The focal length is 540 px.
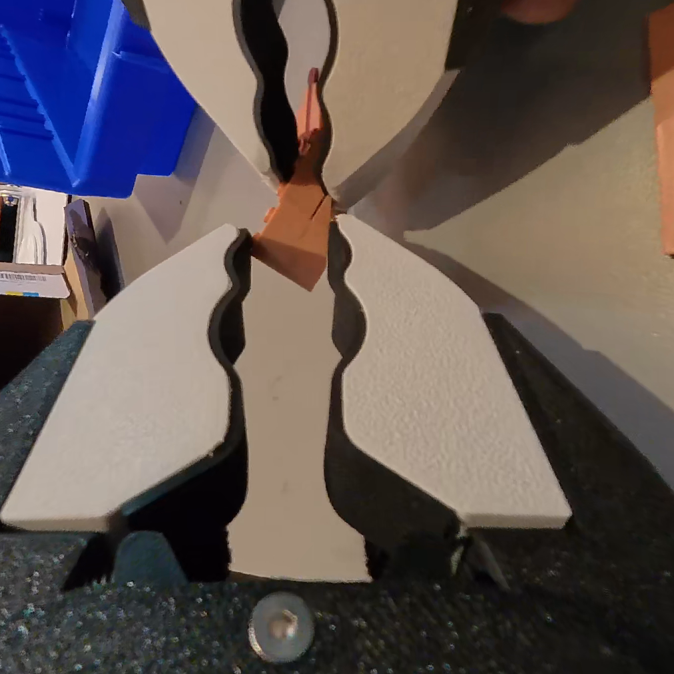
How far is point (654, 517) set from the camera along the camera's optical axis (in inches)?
2.77

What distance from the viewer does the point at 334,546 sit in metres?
0.179

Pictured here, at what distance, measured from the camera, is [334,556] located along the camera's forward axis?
17.9 centimetres

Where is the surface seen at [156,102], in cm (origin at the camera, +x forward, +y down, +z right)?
(21.4, -10.3, -8.0)

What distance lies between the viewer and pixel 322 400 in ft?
0.594

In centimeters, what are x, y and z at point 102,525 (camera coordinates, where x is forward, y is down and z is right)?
(6.4, 2.1, -2.8)

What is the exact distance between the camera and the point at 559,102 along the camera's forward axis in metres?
0.120

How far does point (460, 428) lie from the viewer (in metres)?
0.078

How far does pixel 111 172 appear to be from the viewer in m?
0.223

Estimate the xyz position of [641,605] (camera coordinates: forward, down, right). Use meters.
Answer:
(0.063, 0.026, 0.030)

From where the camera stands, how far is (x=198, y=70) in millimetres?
108

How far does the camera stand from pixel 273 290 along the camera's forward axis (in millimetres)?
200
